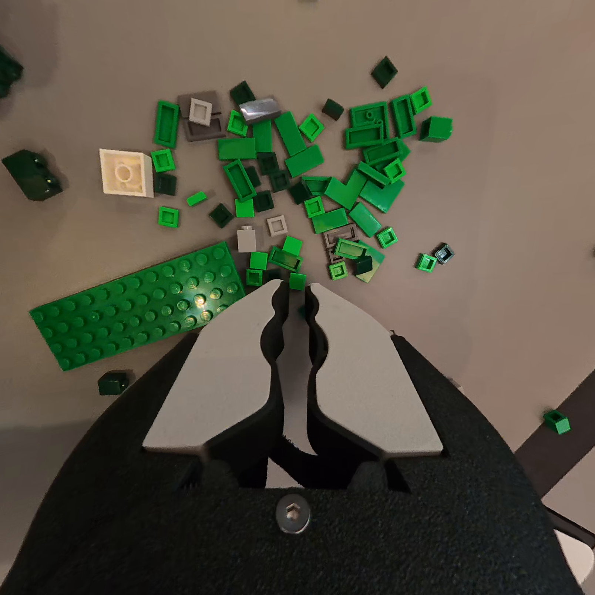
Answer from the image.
I'd like the distance from the camera to the spot at pixel column 7, row 322. Use m. Leave out the unit.
0.138
how far apart the spot at pixel column 439, row 43 and the spot at pixel column 356, row 23
Use m. Leave out the unit.
0.036
Judging from the image, how far is the spot at pixel column 504, row 350 from the spot at pixel column 279, row 285 (m)? Leave out the unit.
0.141
